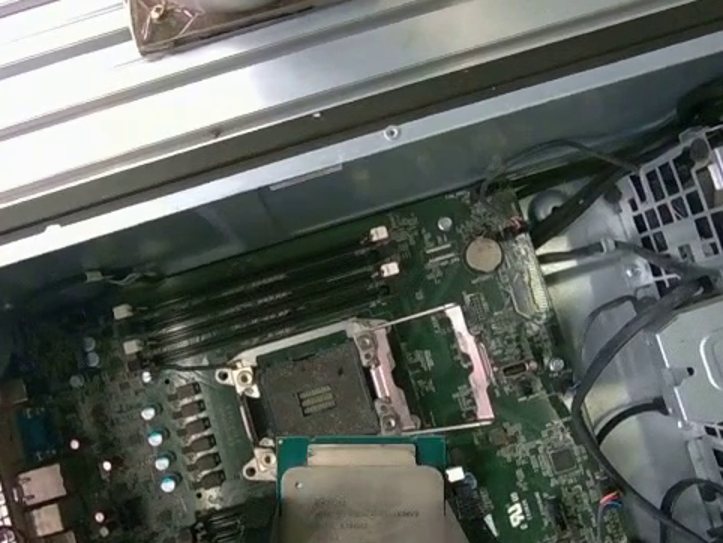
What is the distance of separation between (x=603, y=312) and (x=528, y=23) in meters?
0.183

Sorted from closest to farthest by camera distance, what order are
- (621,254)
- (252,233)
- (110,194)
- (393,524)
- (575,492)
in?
(393,524)
(110,194)
(252,233)
(575,492)
(621,254)

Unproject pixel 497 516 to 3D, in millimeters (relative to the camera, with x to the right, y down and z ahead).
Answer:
(75, 136, 329)

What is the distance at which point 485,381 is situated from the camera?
0.335 m

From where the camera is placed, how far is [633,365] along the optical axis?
354 mm

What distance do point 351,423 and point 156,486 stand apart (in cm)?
11.5

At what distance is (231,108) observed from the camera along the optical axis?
1.224 ft

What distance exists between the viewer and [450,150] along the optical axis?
264 mm

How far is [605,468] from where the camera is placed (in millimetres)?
326

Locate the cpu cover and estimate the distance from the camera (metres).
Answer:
[443,363], 0.337 metres

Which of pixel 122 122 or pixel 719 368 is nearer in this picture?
pixel 719 368

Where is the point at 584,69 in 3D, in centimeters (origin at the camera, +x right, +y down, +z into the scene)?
(7.3, -6.6, 20.2)

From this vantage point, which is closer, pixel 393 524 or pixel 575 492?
pixel 393 524

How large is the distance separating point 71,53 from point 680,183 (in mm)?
365

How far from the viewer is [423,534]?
0.153 metres

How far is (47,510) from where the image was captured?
0.958 ft

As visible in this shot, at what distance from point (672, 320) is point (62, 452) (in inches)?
12.32

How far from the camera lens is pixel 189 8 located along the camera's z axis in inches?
14.48
